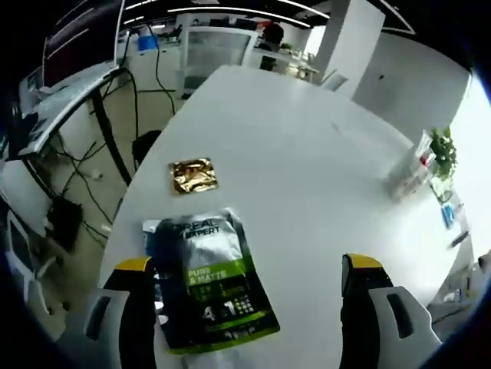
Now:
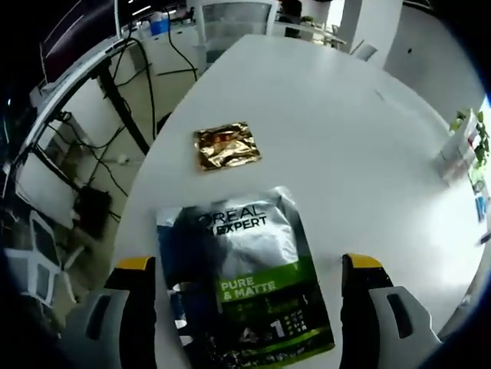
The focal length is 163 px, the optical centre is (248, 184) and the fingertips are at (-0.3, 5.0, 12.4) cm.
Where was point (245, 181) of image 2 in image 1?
[206, 202]
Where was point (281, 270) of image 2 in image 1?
[230, 263]
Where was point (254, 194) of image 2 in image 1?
[212, 212]
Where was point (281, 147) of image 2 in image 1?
[235, 178]
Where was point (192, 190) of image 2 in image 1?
[168, 207]
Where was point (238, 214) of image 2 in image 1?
[200, 225]
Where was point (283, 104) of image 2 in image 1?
[242, 141]
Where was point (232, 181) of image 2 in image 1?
[197, 202]
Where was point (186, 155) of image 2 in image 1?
[163, 181]
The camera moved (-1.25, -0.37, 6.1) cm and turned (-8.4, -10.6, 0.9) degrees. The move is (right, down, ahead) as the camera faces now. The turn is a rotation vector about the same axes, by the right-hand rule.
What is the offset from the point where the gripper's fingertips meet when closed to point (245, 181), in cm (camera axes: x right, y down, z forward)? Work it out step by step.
Same point in image 1: (206, 202)
Lens distortion: small
With the camera's turn undone = (206, 202) rotated by (8.4, 10.6, -0.9) degrees = (237, 178)
Disparity in x = 237 - 245 = -8 px, too small to triangulate
Depth by eye ≈ 14.7 cm
Right of the camera = (x - centre x) × depth / focal length = (245 - 248) × 14.7 / 163 = -0.3 cm
Down from the camera = (y - centre y) × depth / focal length = (181 - 184) × 14.7 / 163 = -0.3 cm
Offset = (right, down, depth) - fingertips = (-0.3, -0.3, 14.7) - (-0.3, 5.0, 12.4) = (0.0, -5.3, 2.3) cm
Between the fingers? no
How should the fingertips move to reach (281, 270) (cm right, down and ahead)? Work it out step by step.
Same point in image 1: (230, 263)
Lens distortion: significant, but it mostly cancels in the depth
With the camera's turn undone = (230, 263) rotated by (8.4, 10.6, -0.9) degrees = (261, 235)
Disparity in y = 235 - 270 = -35 px
Pixels from centre = 235 - 184 = 51 px
Depth = (focal length × move down - pixels from centre × move ahead) / disparity = (163 × (-0.37) - 51 × 6.1) / (-35) = (-60.31 - 311.1) / (-35) = -371.41 / (-35) = 10.6 cm
Right of the camera ≈ 2.4 cm
Down from the camera ≈ 6.3 cm
Offset = (right, down, depth) - fingertips = (2.4, 6.3, 10.6) - (-0.3, 5.0, 12.4) = (2.7, 1.3, -1.8) cm
Between the fingers? maybe
